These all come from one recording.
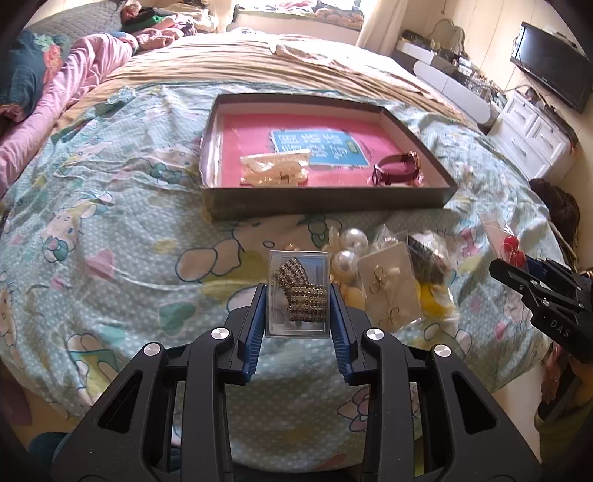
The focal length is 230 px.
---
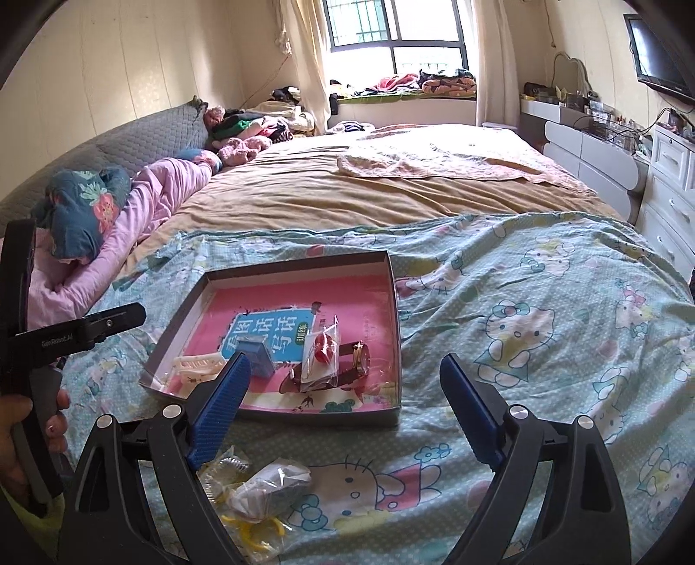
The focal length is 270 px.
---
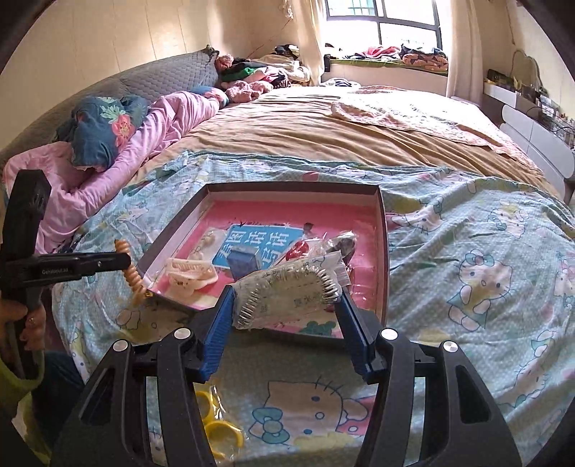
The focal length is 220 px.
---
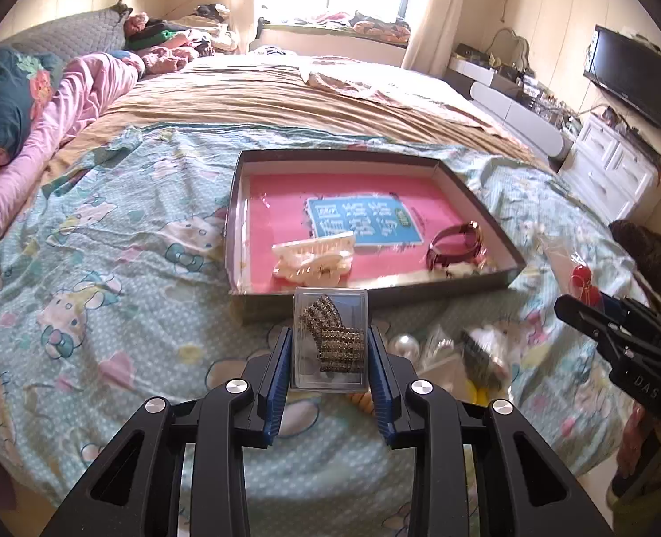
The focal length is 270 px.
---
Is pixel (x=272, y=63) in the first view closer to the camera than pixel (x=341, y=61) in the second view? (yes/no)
Yes
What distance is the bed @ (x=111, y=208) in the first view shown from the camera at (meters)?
0.180
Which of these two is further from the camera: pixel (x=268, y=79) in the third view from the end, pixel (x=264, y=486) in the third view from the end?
pixel (x=268, y=79) in the third view from the end
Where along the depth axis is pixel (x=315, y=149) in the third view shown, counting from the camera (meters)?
0.518
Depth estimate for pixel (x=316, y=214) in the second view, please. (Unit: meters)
0.594
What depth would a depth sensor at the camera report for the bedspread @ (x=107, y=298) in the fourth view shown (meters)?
0.189
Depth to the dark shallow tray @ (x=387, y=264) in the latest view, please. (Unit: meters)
0.268
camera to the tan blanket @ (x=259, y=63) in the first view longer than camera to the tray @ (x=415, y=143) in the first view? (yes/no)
Yes
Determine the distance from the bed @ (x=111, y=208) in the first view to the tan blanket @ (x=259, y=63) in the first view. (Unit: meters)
0.637
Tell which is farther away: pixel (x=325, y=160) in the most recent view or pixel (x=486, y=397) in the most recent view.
pixel (x=325, y=160) in the most recent view
